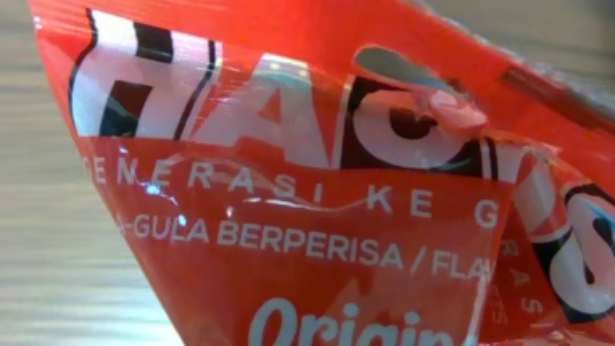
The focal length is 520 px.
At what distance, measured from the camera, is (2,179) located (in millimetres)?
283

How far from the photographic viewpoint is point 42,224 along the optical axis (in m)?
0.284

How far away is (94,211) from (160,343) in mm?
79

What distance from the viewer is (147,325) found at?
28.4 centimetres

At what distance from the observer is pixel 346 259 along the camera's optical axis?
0.067 metres

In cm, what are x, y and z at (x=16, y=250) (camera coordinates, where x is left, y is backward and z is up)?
(15.5, -28.5, -4.1)

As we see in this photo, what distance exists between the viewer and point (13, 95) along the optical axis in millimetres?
281

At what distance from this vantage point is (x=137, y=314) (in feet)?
0.933

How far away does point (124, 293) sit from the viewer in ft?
0.932

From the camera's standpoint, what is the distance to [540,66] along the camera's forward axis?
274 mm

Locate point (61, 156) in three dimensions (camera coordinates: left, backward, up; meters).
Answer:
(0.130, -0.282, 0.009)

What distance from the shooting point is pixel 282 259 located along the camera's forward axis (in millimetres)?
68

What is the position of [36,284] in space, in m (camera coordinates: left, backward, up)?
(0.145, -0.285, -0.060)

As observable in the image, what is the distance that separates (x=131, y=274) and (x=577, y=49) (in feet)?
0.877
